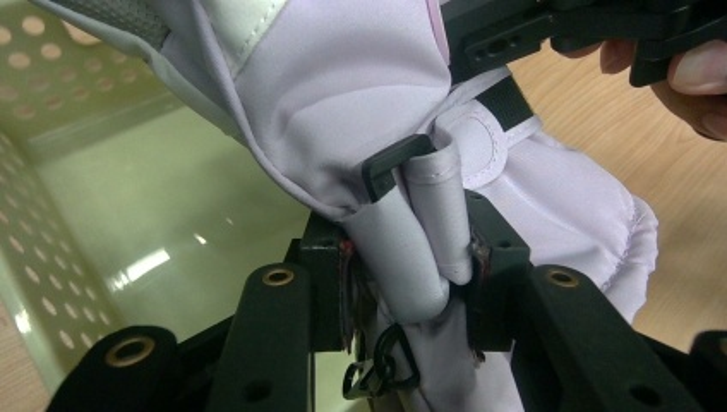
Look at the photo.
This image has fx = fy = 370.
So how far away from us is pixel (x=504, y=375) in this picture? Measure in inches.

3.4

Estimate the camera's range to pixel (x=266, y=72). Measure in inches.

3.3

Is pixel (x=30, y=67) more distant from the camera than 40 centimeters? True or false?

False

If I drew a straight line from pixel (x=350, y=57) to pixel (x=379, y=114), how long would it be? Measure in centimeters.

1.3

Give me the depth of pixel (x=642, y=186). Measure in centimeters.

33.6

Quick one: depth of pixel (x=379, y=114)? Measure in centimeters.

7.9

